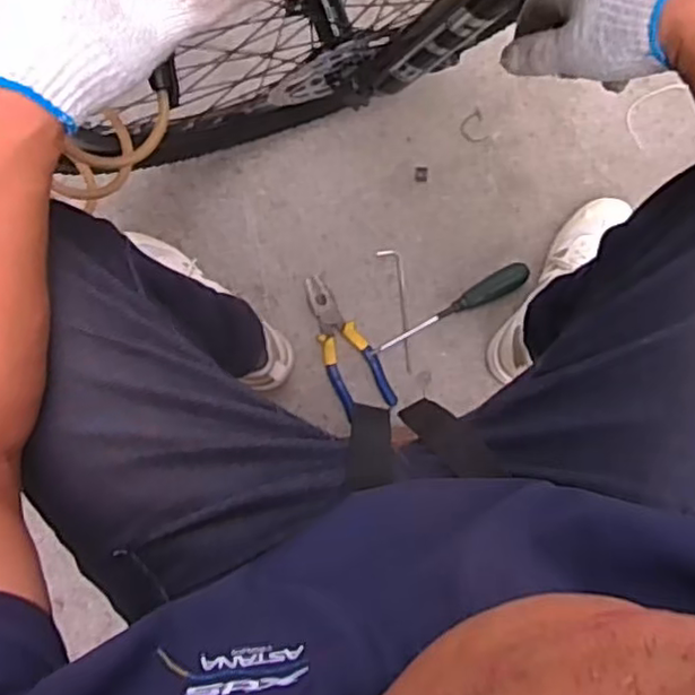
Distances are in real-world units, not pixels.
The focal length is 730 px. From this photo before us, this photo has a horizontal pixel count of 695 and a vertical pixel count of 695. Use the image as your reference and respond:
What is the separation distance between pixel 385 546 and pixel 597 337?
0.710 ft

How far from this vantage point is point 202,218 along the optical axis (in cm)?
94.5

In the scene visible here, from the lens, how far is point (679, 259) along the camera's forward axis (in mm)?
488

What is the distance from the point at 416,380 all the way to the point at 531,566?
0.590 metres

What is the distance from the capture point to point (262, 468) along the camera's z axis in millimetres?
510

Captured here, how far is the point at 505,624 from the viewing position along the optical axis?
141 mm

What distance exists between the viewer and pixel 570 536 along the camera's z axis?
377 mm

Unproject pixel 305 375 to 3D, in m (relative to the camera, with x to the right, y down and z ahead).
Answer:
(-0.054, 0.037, 0.951)

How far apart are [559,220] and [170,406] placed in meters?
0.662

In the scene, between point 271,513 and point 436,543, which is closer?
point 436,543

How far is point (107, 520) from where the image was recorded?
1.599ft

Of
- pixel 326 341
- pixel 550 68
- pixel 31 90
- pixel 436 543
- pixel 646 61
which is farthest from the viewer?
pixel 326 341

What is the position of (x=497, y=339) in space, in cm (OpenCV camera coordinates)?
(19.5, -1.0, 94.5)

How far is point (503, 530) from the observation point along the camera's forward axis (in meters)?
0.414

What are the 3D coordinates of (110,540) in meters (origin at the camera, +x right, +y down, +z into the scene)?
(-0.160, 0.130, 0.491)

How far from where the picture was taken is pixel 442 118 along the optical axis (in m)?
0.955

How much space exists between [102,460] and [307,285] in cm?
49.9

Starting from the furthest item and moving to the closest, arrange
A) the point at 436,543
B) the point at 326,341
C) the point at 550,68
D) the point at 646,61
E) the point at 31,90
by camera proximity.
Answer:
the point at 326,341 > the point at 550,68 > the point at 646,61 > the point at 436,543 > the point at 31,90

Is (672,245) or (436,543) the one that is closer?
(436,543)

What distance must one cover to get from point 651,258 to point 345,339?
489 millimetres

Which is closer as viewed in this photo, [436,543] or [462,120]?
[436,543]

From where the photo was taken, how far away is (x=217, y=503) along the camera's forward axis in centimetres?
50.2

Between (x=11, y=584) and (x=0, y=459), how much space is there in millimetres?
89
